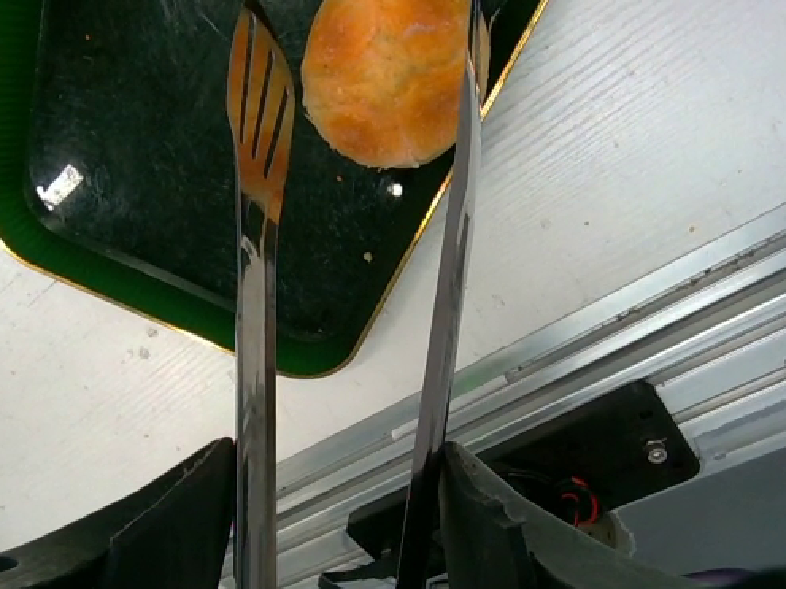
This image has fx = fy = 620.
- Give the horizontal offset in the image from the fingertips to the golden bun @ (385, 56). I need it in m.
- Right by 0.013 m
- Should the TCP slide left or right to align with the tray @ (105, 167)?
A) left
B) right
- A) left
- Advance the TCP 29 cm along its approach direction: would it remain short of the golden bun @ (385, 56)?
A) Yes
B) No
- B) No
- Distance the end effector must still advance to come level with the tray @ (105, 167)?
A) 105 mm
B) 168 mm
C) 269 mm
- B) 168 mm
